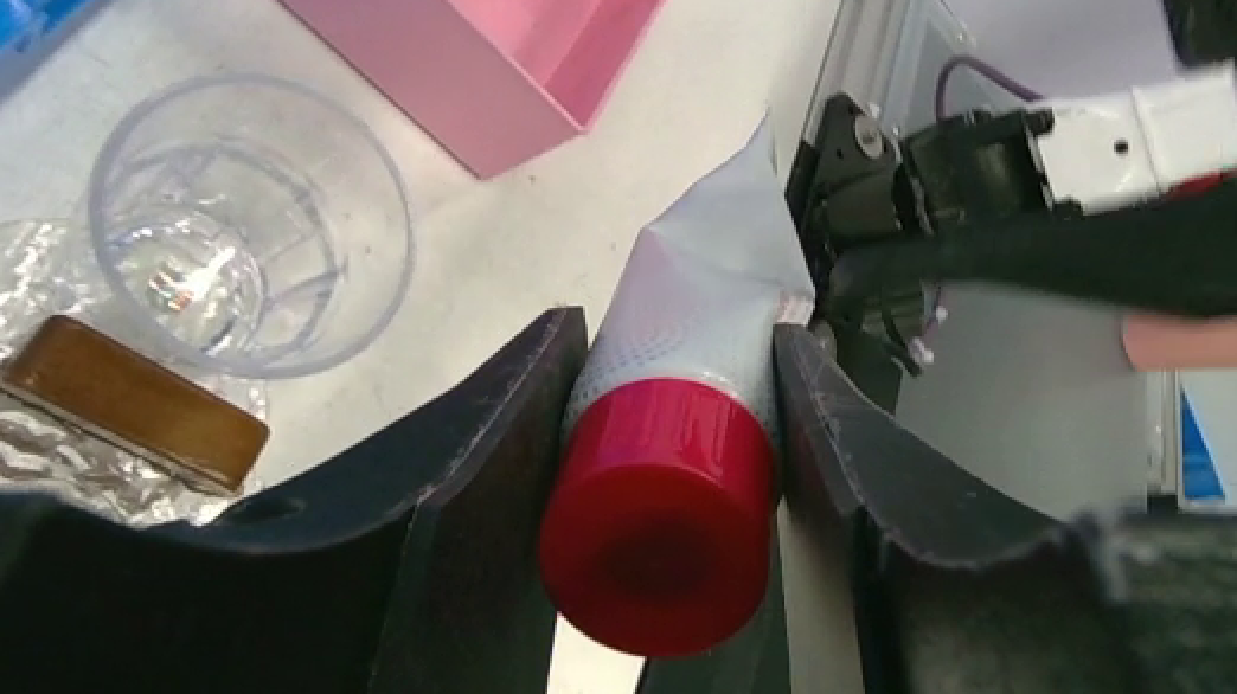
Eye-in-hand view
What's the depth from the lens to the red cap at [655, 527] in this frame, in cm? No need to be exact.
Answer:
10 centimetres
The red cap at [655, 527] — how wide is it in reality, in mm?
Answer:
24 millimetres
